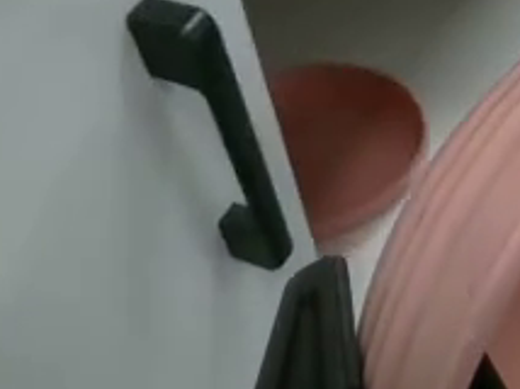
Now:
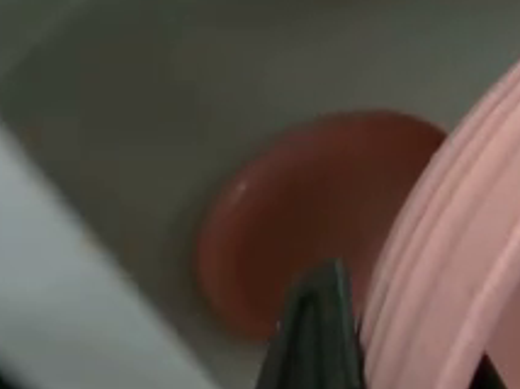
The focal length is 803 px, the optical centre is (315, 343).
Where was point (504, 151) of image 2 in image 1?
on the gripper
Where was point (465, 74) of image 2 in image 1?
[389, 42]
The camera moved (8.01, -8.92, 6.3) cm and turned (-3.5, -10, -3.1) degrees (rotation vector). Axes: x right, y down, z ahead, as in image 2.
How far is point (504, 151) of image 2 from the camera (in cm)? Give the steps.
In image 1: it moves with the camera, so can't triangulate
Depth ≈ 8.8 cm
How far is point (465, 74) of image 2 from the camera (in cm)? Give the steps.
In image 1: (389, 42)
Lens distortion: small
Without the rotation = (389, 42) rotated by (3.5, 10, 3.1) degrees = (557, -18)
Parallax in x = 557 - 465 = 92 px
Pixels from centre = 557 - 315 = 242 px
Depth = (focal length * move right - pixels from centre * move ahead) / parallax = (803 * 8.01 - 242 * 6.3) / 92 = (6432.03 - 1524.6) / 92 = 4907.43 / 92 = 53.3 cm
